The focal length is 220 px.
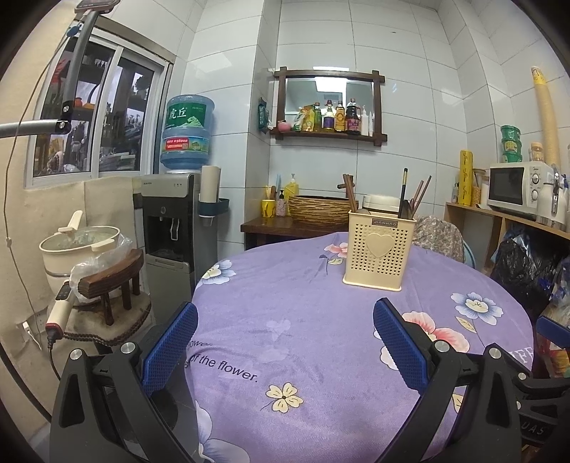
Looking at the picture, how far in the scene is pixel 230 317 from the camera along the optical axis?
0.320 m

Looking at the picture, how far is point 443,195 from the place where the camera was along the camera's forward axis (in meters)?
1.240

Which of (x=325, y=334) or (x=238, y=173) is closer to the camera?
(x=325, y=334)

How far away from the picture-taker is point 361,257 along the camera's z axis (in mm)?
435

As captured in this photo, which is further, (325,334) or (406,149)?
(406,149)

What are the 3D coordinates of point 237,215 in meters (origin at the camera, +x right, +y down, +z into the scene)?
(-0.260, -0.124, 1.148)

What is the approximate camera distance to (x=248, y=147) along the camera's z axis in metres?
1.081

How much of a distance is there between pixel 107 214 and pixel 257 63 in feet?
3.744

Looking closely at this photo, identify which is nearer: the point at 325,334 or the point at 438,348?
the point at 438,348

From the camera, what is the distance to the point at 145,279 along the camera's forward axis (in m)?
1.022

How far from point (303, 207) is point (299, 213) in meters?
0.044

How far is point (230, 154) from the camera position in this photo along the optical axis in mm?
1081

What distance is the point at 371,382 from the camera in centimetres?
19.6

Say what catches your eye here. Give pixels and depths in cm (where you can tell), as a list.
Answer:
- woven basket (317, 210): 102.9 cm
- water dispenser (171, 228)
- tabletop (321, 331): 29.7 cm
- cream pot (78, 246)
- yellow cup (268, 207): 132.6 cm

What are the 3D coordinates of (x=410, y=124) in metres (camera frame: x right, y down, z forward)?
(0.859, -0.786, 1.181)

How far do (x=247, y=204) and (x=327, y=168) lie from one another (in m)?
0.602

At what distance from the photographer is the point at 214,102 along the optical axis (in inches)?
40.45

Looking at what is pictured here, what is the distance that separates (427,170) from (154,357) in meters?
1.643
